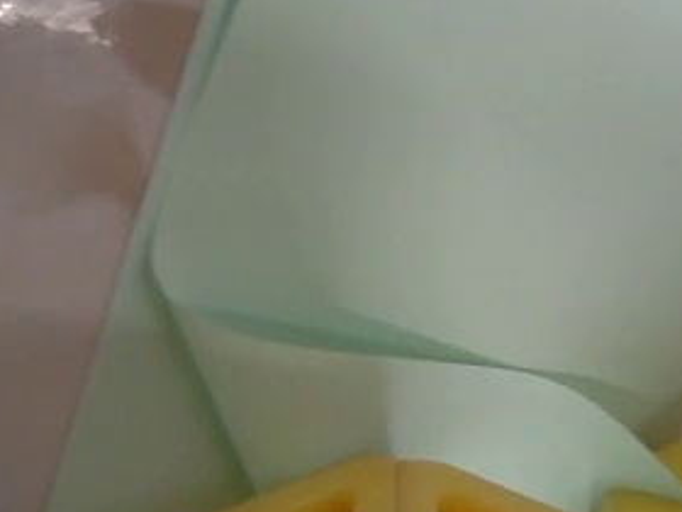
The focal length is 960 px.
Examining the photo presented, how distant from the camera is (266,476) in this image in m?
0.091

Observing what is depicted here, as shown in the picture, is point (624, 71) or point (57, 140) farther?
point (624, 71)

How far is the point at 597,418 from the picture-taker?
0.116 metres

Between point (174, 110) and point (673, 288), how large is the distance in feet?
0.265

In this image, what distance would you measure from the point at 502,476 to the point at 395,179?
3.9 centimetres

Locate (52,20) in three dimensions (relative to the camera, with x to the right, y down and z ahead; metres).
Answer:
(-0.020, -0.016, 0.067)

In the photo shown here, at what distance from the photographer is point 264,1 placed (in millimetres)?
76

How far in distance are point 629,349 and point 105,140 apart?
0.081 m

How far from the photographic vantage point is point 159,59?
7.3 centimetres

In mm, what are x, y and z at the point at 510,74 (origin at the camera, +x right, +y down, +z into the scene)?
(17, -18, 96)

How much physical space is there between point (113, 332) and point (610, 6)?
0.063 m

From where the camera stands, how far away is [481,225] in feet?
0.330

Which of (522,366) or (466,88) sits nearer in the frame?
(466,88)

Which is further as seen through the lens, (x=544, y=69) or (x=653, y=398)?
(x=653, y=398)

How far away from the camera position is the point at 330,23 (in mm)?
81

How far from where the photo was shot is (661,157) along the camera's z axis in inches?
4.61

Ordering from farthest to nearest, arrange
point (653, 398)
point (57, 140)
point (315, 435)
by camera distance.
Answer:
point (653, 398) > point (315, 435) > point (57, 140)

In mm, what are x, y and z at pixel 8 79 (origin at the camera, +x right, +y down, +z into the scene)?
(-23, -12, 67)

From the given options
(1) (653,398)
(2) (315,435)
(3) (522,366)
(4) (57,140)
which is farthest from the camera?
(1) (653,398)

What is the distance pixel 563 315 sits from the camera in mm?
115

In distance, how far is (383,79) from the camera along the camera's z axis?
0.086m

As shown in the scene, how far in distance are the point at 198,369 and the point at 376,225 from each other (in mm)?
21
